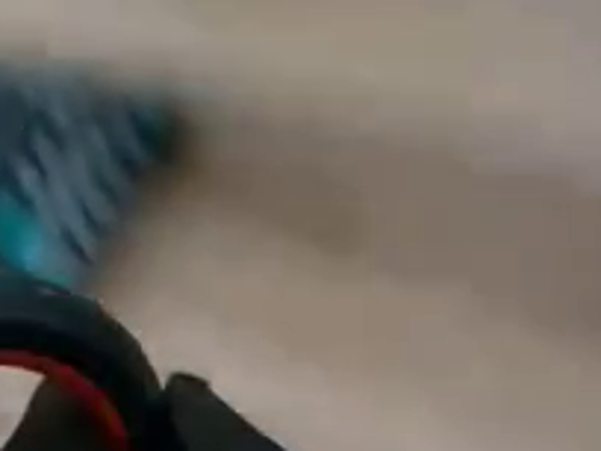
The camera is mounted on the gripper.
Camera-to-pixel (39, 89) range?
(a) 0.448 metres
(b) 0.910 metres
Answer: a
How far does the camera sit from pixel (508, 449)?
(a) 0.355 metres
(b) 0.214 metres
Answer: a
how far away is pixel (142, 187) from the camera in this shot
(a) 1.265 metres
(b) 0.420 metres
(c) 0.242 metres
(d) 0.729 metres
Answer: b
